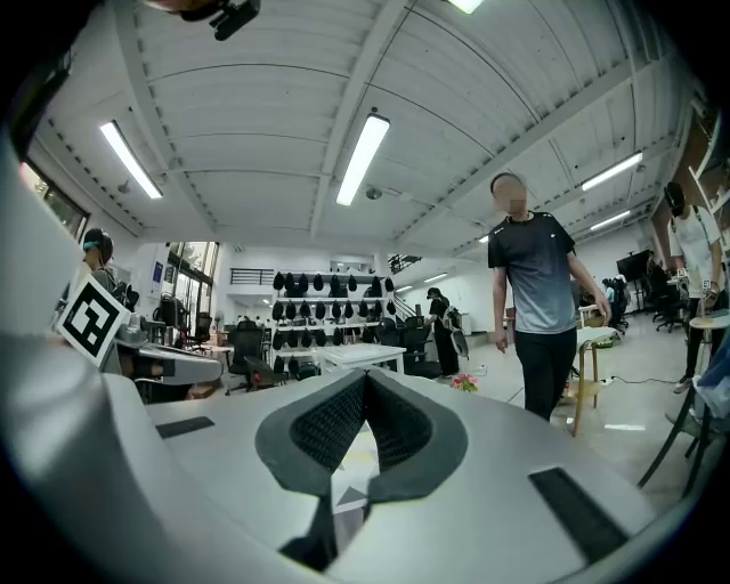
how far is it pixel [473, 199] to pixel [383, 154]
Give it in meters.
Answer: 1.785 m
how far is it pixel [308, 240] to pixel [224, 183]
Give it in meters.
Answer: 1.823 m
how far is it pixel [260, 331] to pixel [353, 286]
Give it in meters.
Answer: 1.776 m
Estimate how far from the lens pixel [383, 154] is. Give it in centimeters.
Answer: 176.6 cm
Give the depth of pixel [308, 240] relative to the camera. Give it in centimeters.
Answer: 334.6 cm
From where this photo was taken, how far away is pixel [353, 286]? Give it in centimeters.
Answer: 281.6 cm
